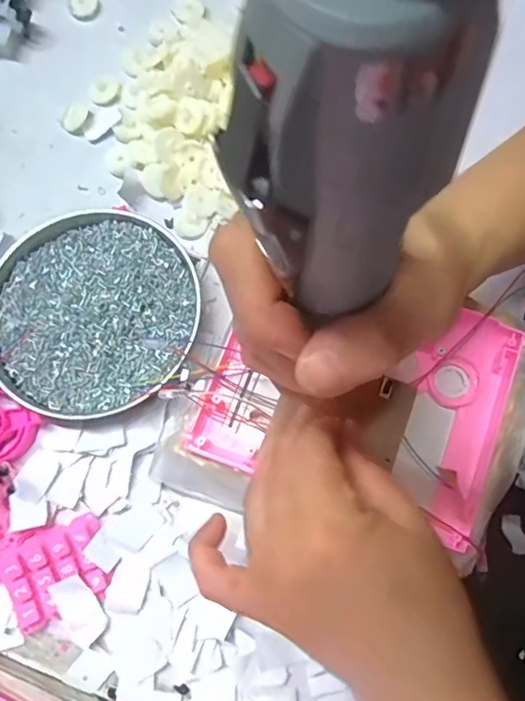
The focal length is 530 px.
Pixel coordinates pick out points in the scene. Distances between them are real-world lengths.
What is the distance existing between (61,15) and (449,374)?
15.62 inches

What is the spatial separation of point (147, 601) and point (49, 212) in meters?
0.268

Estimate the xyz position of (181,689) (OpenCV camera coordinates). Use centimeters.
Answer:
(-4.7, 19.5, 29.8)

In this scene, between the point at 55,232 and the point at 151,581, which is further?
the point at 55,232

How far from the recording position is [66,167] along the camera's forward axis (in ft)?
1.286

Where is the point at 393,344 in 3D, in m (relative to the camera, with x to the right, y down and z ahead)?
(0.039, -0.002, 0.154)

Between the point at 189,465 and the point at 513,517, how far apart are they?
0.256 m

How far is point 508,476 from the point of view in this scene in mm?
297

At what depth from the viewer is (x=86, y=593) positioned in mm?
303

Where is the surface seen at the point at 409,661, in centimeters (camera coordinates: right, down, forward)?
(5.6, 11.9, 19.6)

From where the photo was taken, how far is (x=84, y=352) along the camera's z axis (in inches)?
13.56

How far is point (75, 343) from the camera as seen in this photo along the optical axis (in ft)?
1.134

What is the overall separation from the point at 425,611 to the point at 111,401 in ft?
0.712

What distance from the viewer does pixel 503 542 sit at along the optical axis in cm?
38.5

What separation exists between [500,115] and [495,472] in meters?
0.365

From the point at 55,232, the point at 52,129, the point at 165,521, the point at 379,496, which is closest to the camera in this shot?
the point at 379,496

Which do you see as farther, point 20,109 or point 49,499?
point 20,109

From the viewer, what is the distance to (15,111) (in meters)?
0.403

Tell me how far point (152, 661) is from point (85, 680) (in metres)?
0.040

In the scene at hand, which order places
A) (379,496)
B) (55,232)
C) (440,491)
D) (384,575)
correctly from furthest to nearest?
(55,232) → (440,491) → (379,496) → (384,575)

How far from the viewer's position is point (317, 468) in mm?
210

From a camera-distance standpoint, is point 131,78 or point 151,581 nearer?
point 151,581

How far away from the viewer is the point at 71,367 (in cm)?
34.2
